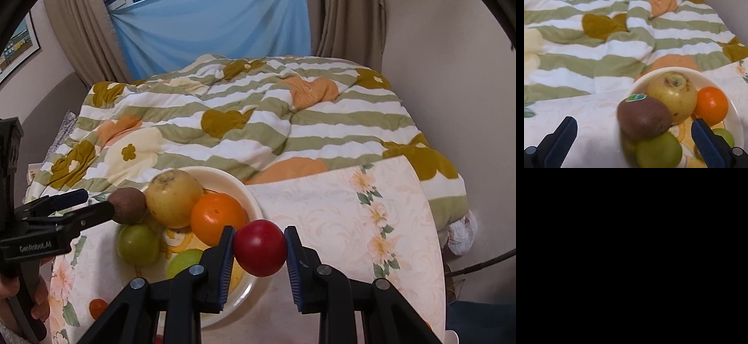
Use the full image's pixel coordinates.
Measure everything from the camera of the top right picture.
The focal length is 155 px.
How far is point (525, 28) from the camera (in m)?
0.490
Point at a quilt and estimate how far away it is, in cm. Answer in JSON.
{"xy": [561, 36], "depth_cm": 49.2}
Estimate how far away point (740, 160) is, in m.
0.058
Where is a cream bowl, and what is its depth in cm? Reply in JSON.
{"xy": [737, 124], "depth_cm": 20.3}
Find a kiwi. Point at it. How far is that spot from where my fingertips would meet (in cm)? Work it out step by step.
Where the fingertips would meet: pixel (634, 116), depth ~ 13.1 cm
Kiwi: pixel (644, 119), depth ~ 13.4 cm
Forward = object depth - fingertip depth = 13.4 - 13.1 = 0.3 cm
Right of the fingertips ~ 0.8 cm
Down from the fingertips ~ 0.3 cm
Distance = sqrt(forward**2 + right**2 + down**2) = sqrt(0.3**2 + 0.8**2 + 0.3**2) = 0.9 cm
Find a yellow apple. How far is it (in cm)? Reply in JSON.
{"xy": [673, 93], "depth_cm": 17.4}
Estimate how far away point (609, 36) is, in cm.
49.7
